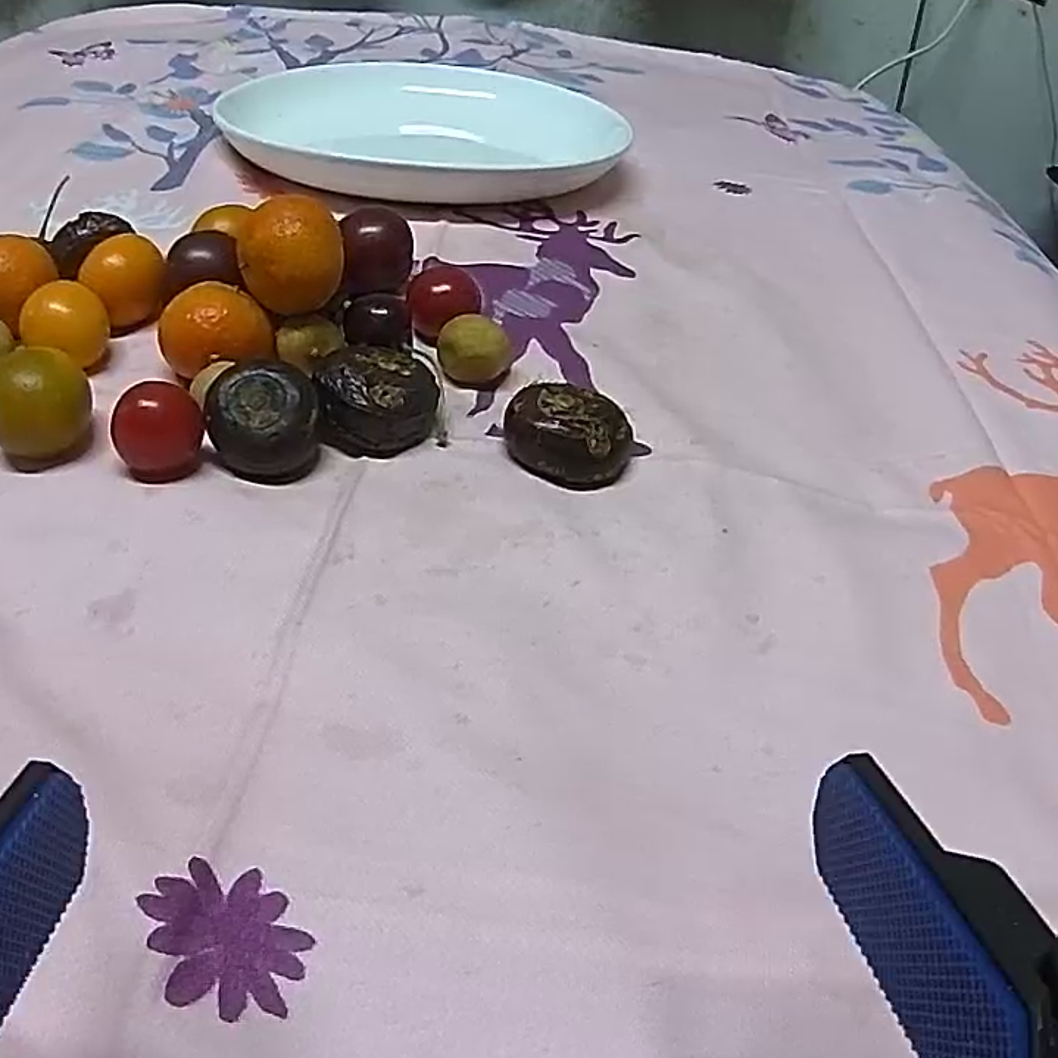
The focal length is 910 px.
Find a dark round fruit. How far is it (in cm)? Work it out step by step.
Position in the image: (576, 436)
Endpoints: (505, 413), (629, 455)
Apparent size = √((629 - 505)² + (455 - 413)²) = 131 px
Real size ≈ 4.2 cm
Depth = focal length × real size / apparent size = 910 × 4.2 / 131 = 29.2 cm
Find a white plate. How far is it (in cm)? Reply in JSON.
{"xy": [387, 131], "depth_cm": 56.3}
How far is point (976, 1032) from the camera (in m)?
0.063
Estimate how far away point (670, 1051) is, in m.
0.144
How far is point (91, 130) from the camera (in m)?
0.544
